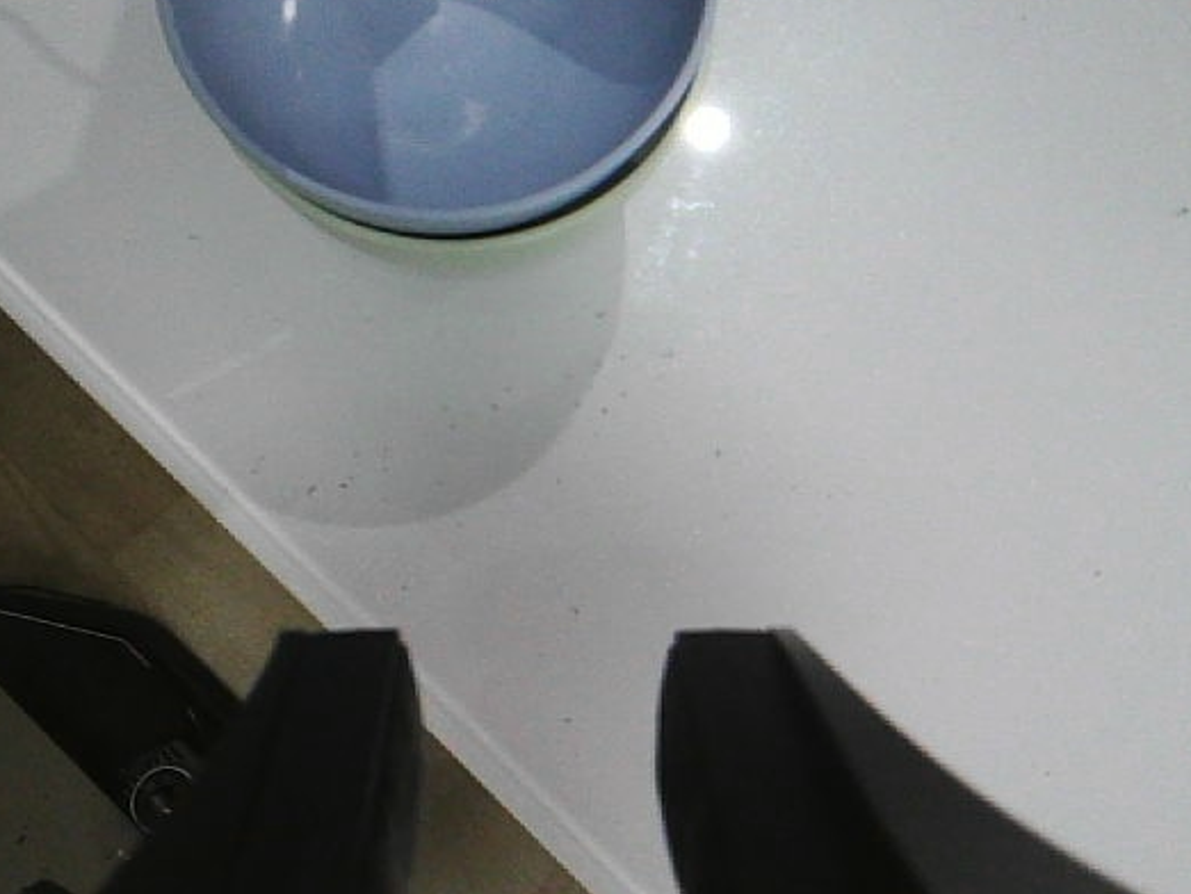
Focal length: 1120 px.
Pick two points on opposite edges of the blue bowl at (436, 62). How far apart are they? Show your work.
Actual span: about 12.7 cm
Edges: (176, 63), (697, 63)
Span in pixels = 697 - 176 = 521 px
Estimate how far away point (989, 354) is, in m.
0.338
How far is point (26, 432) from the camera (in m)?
1.160
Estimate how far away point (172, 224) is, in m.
0.340
